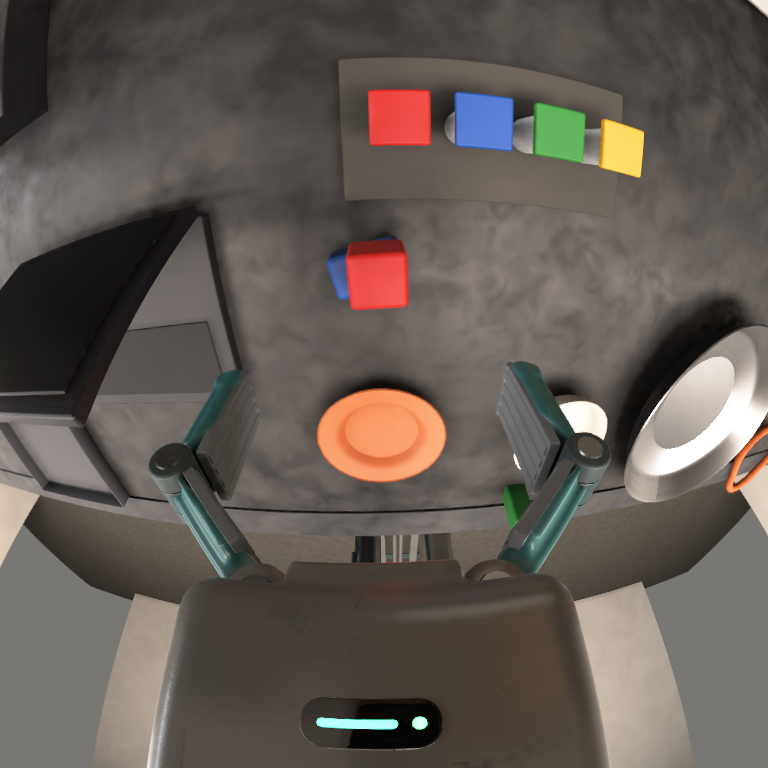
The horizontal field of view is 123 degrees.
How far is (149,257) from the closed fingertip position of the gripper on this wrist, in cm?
16.8

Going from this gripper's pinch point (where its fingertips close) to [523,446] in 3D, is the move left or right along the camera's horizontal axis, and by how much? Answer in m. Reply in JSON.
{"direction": "right", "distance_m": 0.049}

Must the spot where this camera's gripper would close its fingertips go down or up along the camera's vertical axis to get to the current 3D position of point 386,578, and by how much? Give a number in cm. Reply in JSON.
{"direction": "down", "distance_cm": 3.2}

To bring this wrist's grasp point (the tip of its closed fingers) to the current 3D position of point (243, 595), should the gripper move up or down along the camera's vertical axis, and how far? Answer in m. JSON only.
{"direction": "down", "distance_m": 0.032}

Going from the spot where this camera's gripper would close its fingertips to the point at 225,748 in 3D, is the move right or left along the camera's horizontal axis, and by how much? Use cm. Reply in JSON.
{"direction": "left", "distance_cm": 1.9}

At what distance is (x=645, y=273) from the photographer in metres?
0.27

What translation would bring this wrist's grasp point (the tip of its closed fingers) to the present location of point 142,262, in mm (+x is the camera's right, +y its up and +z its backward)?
(-145, 77, -39)

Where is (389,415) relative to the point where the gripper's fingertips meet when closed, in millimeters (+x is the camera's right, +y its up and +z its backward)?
(8, -29, -217)

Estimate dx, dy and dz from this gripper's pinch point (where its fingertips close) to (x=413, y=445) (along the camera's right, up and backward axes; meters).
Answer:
(0.034, -0.063, -0.239)

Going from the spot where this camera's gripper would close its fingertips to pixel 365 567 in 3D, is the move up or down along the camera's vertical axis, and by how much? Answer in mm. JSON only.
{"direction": "down", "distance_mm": 31}

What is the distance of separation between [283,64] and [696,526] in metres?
4.34

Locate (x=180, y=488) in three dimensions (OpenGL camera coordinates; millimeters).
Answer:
(-59, -30, -89)

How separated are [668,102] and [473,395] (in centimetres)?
34.9

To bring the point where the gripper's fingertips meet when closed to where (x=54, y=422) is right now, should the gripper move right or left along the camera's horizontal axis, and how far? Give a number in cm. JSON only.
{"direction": "left", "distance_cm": 15.3}

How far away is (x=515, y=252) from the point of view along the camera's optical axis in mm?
263

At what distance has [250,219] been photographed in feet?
0.80

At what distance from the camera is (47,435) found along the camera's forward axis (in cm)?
38.3

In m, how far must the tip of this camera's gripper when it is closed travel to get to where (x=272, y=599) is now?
0.10

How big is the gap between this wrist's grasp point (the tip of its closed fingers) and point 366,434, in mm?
237

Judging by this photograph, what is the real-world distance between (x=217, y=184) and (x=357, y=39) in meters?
0.15
